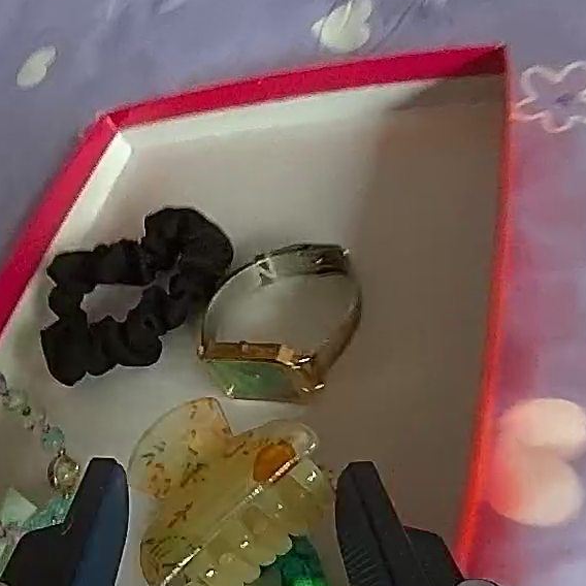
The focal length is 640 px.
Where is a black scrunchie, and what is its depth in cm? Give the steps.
Location: (182, 243)
Edges: (41, 338), (233, 252)
Size in the image = √((233 − 41)² + (338 − 252)²) = 210 px
True size ≈ 8.5 cm
Depth = focal length × true size / size in the image = 640 × 8.5 / 210 = 25.9 cm
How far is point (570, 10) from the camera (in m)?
0.238
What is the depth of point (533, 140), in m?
0.218
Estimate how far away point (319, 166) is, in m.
0.262
